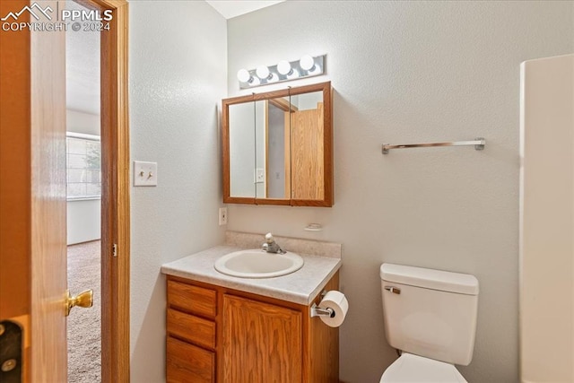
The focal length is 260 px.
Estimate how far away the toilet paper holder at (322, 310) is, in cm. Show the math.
Edges: (326, 292), (326, 316)
Actual span ≈ 10.7 cm
Span in pixels = 316 - 292 = 24 px
Distance from the camera = focal length · actual span / span in pixels = 260 · 10.7 / 24 = 115.9 cm
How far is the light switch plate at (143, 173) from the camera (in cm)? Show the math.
Edges: (145, 161), (145, 186)
Actual span ≈ 13.0 cm
Span in pixels = 186 - 161 = 25 px
Distance from the camera = focal length · actual span / span in pixels = 260 · 13.0 / 25 = 135.2 cm
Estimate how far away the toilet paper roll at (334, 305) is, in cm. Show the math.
Edges: (334, 290), (334, 327)
Actual span ≈ 16.6 cm
Span in pixels = 327 - 290 = 37 px
Distance from the camera = focal length · actual span / span in pixels = 260 · 16.6 / 37 = 116.6 cm
